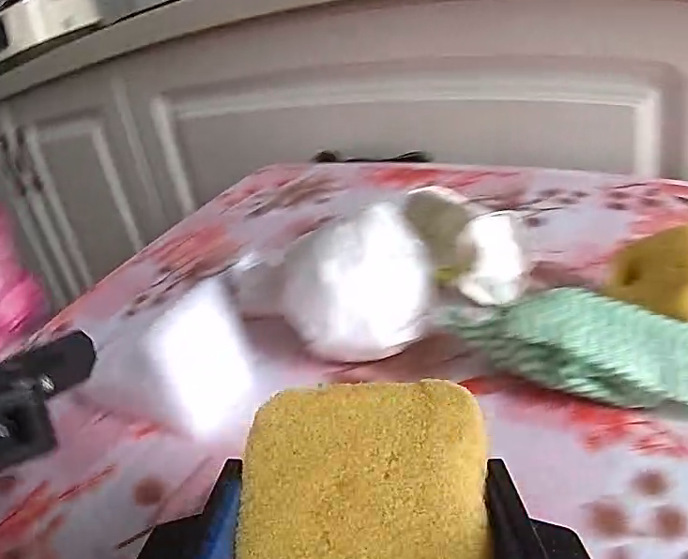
The surface at (409, 500) and the surface at (96, 126) sit about 84.4 cm from each other.
Relative to the camera, the surface at (355, 89) sits at a depth of 55.9 cm.
Between the surface at (165, 419) and the surface at (672, 317), the distance is 23.7 cm.
From the viewpoint, the surface at (167, 160) is farther than the surface at (672, 317) by approximately 54.4 cm.
